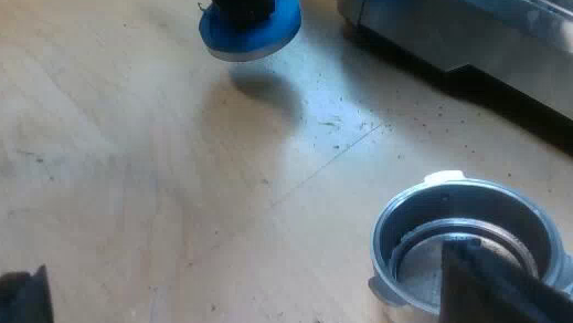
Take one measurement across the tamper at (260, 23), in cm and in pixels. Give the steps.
Physical span ≈ 4.9 cm
Edges: (203, 40), (300, 12)
Span in pixels = √((300 - 203)² + (40 - 12)²) = 101 px
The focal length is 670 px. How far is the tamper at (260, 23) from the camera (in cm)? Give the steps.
Depth = focal length × physical span / span in pixels = 670 × 4.9 / 101 = 32.5 cm
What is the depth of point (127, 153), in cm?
32.9
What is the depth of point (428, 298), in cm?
24.3
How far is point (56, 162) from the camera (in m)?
0.33
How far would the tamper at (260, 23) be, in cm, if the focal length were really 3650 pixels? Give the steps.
Depth = focal length × physical span / span in pixels = 3650 × 4.9 / 101 = 177.1 cm
